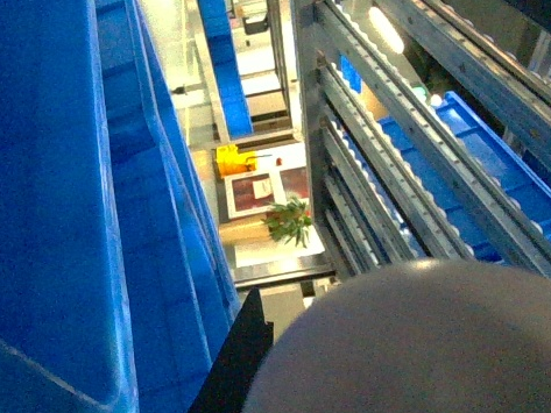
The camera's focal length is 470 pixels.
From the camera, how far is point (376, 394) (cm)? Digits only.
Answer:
7.4
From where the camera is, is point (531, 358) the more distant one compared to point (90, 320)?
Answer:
Nope
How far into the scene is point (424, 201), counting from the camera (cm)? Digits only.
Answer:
80.3
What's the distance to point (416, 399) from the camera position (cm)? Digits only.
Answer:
7.1
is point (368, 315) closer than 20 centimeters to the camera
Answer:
Yep
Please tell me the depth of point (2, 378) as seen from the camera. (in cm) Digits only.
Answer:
8.8
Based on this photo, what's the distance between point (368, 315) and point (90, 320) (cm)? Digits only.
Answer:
11.7
